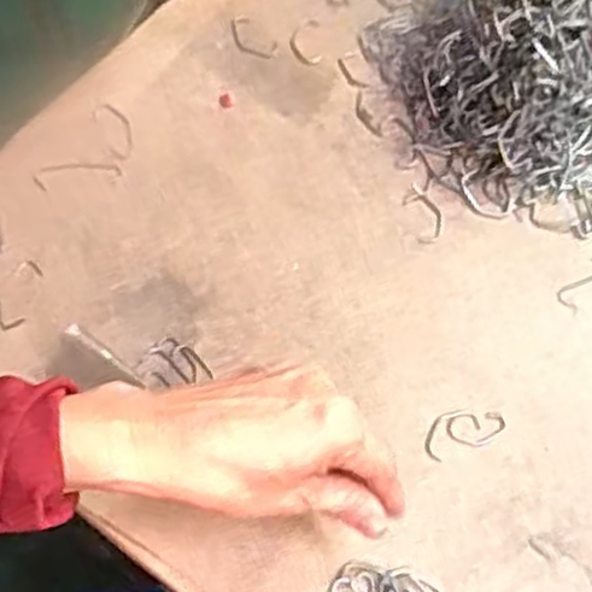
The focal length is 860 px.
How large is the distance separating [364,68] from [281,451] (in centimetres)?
30.3

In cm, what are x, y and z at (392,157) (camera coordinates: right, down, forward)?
(5.7, -8.0, 53.3)

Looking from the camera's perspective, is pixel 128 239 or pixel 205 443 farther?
pixel 128 239

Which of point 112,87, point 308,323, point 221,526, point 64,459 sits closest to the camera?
point 64,459

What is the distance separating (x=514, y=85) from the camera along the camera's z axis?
50.7 cm

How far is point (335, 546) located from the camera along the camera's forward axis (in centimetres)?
42.7

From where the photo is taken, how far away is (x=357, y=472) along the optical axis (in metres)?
0.363

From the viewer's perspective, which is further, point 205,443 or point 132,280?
point 132,280

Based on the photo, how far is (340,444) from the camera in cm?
34.4

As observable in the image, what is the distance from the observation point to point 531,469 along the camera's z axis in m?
0.452

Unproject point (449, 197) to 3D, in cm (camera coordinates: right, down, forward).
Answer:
(8.9, -5.6, 52.4)

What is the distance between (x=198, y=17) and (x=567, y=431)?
1.101ft

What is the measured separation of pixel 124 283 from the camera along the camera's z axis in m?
0.487

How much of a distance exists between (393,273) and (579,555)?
0.598ft

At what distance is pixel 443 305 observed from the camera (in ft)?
1.615

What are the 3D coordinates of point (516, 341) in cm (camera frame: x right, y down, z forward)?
(12.2, 2.7, 48.6)

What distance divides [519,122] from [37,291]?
0.285 meters

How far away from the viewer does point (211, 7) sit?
56.9 centimetres

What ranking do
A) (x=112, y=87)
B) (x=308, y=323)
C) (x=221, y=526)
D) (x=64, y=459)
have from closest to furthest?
1. (x=64, y=459)
2. (x=221, y=526)
3. (x=308, y=323)
4. (x=112, y=87)

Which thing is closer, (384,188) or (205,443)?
(205,443)

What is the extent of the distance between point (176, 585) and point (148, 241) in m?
0.195

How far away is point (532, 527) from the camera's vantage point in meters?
0.439

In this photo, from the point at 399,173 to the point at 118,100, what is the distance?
17.3cm
